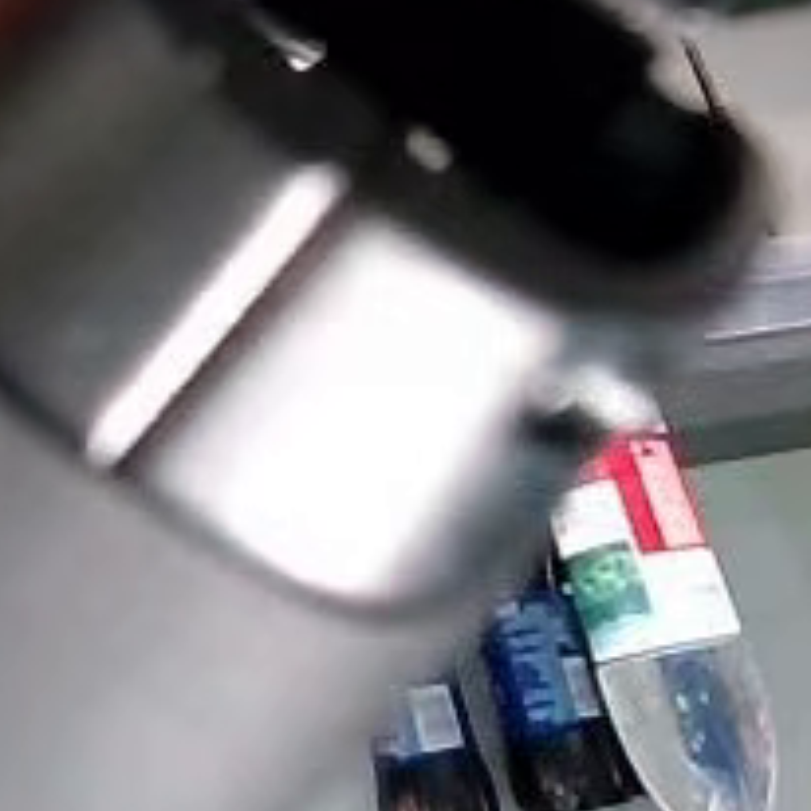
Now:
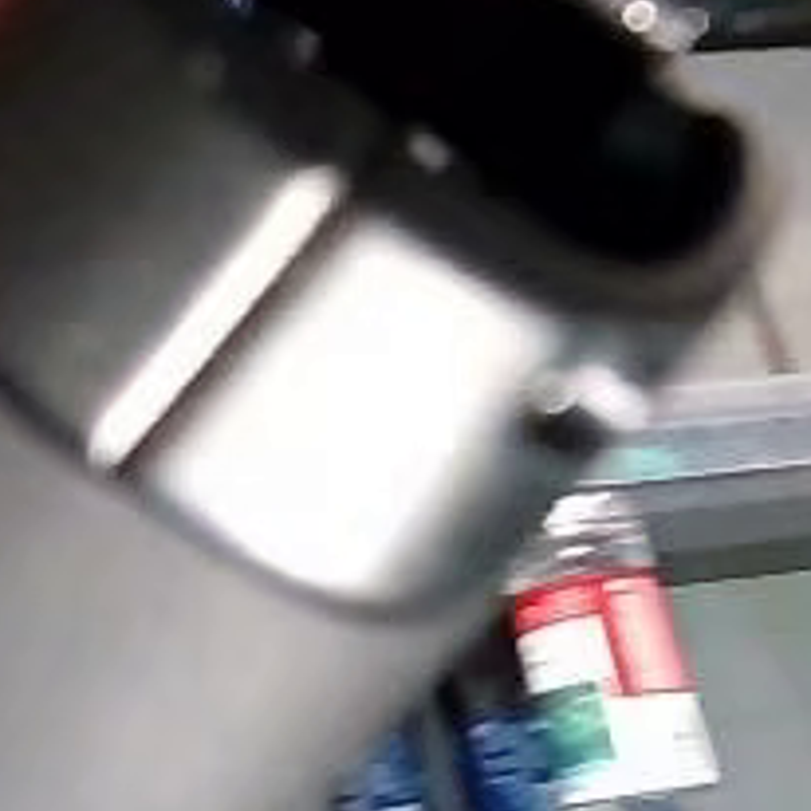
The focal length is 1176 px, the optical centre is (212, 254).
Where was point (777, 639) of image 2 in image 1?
[789, 516]
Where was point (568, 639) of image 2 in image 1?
[592, 501]
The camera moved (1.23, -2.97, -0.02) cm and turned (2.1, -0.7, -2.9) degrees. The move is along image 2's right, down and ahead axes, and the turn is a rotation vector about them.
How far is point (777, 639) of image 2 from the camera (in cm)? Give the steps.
Match in image 1: (789, 516)
Lens distortion: small
Without the rotation = (789, 516) rotated by (-2.1, 0.7, 2.9) degrees = (797, 593)
Shift in y = 593 - 639 = -46 px
Pixels from centre = 593 - 254 = 339 px
Depth = (focal length · move down - pixels from centre · move ahead) / shift = (1176 · (-2.97) - 339 · (-0.02)) / (-46) = (-3492.72 - (-6.78)) / (-46) = -3485.94 / (-46) = 75.8 cm
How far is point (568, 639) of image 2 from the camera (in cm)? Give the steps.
Match in image 1: (592, 501)
Lens distortion: small
Without the rotation = (592, 501) rotated by (-2.1, 0.7, 2.9) degrees = (597, 567)
Shift in y = 567 - 639 = -72 px
Pixels from centre = 567 - 254 = 313 px
Depth = (focal length · move down - pixels from centre · move ahead) / shift = (1176 · (-2.97) - 313 · (-0.02)) / (-72) = (-3492.72 - (-6.26)) / (-72) = -3486.46 / (-72) = 48.4 cm
